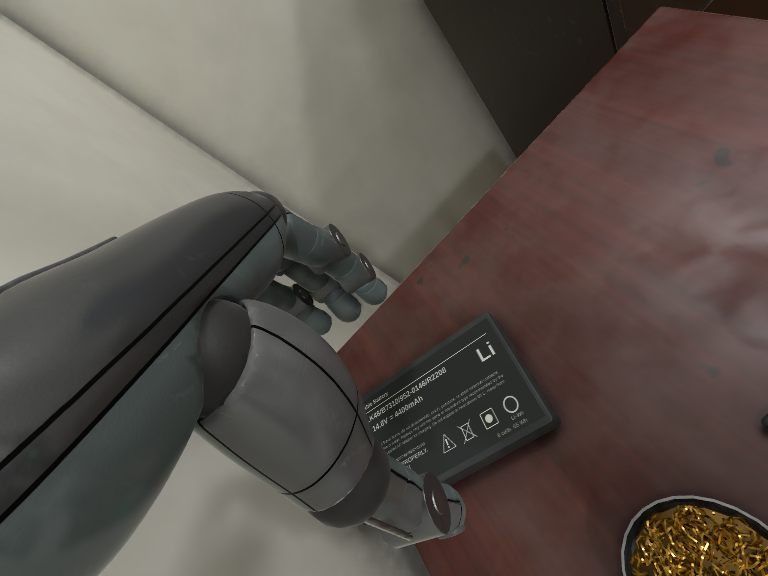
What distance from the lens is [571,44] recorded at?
0.522 metres

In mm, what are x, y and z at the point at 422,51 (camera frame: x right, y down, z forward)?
(78, -482, 809)

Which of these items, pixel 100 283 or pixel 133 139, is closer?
pixel 100 283

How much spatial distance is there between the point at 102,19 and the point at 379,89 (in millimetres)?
465

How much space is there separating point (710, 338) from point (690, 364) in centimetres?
1.6

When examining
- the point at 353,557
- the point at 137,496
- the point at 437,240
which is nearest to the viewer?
the point at 137,496

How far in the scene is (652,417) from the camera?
0.199 meters

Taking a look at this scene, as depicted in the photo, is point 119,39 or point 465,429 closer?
point 465,429

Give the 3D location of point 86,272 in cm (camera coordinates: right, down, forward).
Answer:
(-5.3, -0.3, 7.1)

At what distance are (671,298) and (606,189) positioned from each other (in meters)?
0.084

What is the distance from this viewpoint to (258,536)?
8.03 inches

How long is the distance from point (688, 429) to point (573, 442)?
5.2 cm

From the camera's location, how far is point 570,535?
201 mm

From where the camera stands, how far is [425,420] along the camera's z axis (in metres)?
0.254

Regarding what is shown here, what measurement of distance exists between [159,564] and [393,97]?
2.813 ft

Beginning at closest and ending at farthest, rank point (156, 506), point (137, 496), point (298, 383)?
1. point (137, 496)
2. point (298, 383)
3. point (156, 506)

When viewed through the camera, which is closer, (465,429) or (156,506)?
(156,506)

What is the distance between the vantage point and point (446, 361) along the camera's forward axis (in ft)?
0.856

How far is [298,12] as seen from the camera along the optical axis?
2.215 feet

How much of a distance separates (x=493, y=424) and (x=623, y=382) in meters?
0.072

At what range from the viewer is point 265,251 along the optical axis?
4.49 inches

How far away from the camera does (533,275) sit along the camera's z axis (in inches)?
10.49

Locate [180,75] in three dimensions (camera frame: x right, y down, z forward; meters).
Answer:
(-0.335, -0.349, 0.653)
